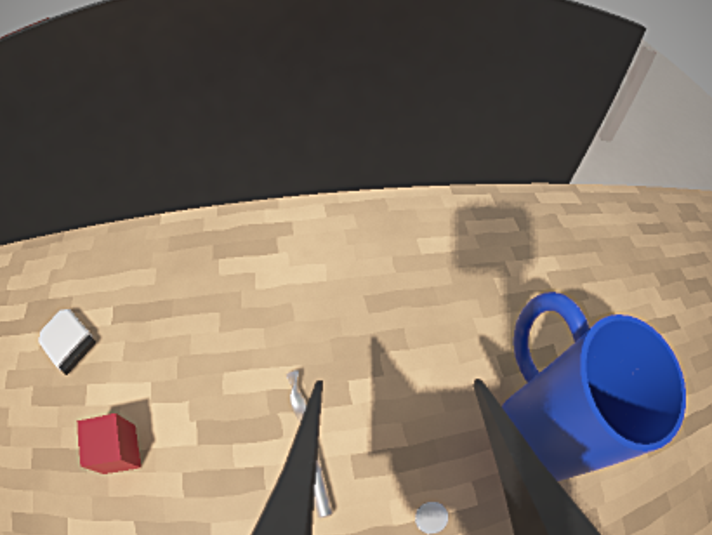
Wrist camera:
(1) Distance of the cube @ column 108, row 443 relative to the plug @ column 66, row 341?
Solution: Estimated: 9.5 centimeters.
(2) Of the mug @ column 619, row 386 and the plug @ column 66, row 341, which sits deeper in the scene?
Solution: The farther one is the plug.
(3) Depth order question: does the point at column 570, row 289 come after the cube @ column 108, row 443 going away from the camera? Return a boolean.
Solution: true
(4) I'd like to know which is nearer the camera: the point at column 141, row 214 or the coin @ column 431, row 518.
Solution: The coin @ column 431, row 518 is closer to the camera.
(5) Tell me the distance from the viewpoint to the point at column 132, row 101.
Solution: Close to 50.8 centimeters.
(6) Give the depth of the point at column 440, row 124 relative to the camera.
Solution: 66.5 centimeters, roughly.
